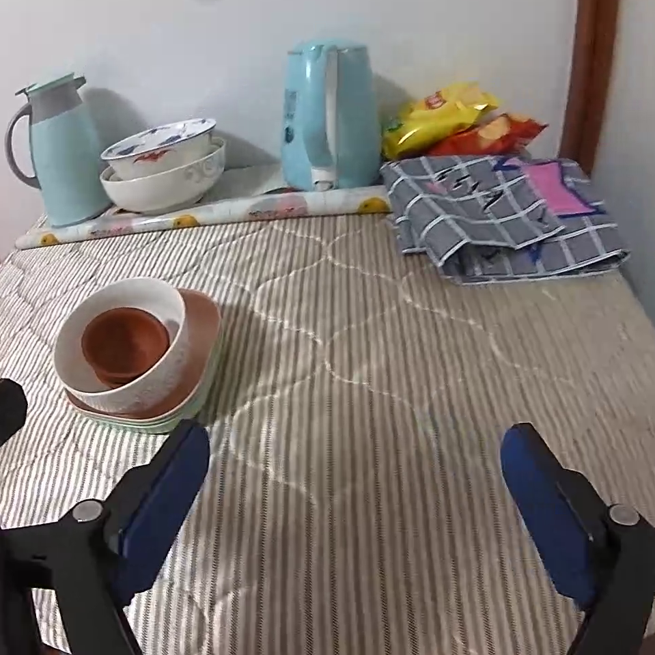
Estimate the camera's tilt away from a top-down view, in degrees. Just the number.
44

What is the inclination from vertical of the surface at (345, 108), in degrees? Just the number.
11

